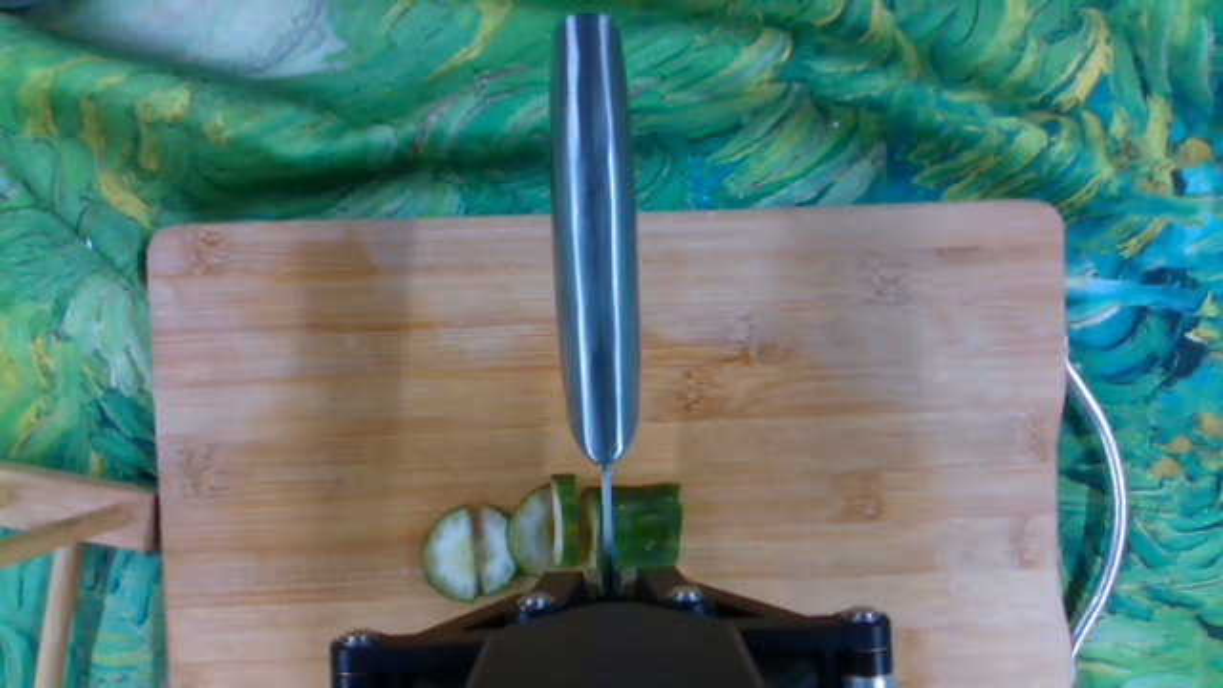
What are the camera-frame x, y, z coordinates of the handle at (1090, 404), in mm? The axes are x forward, y right, z down.
(333, 181, 18)

Locate the cucumber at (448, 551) in 3D relative to the camera. Output x, y, z in mm, where the axes are x forward, y right, z down.
(311, -62, 70)

